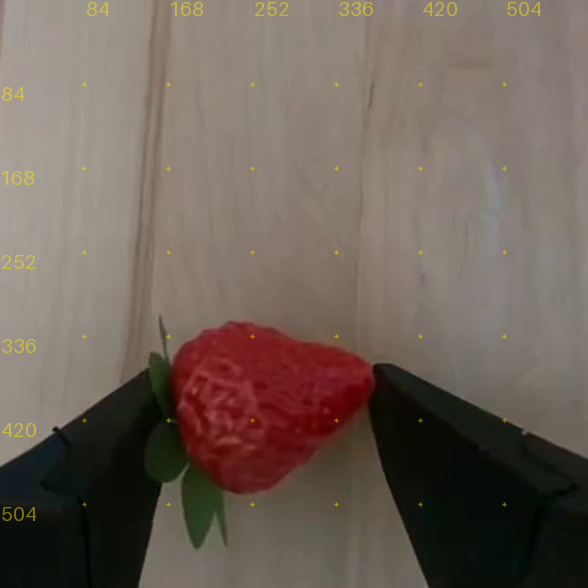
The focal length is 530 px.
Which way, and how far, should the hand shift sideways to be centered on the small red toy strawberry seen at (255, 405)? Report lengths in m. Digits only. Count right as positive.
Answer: -0.004
